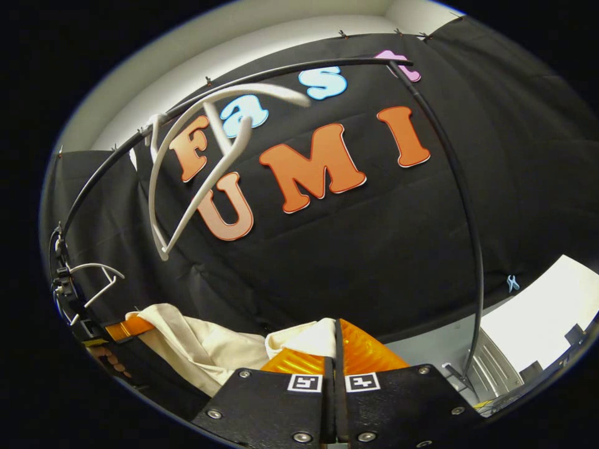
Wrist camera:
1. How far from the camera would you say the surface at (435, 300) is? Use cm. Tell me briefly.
The distance between the lens and the surface at (435, 300) is 86.9 centimetres.
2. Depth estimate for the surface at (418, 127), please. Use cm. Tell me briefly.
The surface at (418, 127) lies at roughly 66.8 centimetres from the camera.
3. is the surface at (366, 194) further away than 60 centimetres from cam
yes
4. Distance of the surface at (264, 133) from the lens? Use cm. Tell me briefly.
Relative to the camera, the surface at (264, 133) sits at a depth of 79.0 centimetres.
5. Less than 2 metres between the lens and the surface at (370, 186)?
yes
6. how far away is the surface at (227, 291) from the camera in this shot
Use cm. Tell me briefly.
The range from the camera to the surface at (227, 291) is 109.6 centimetres.
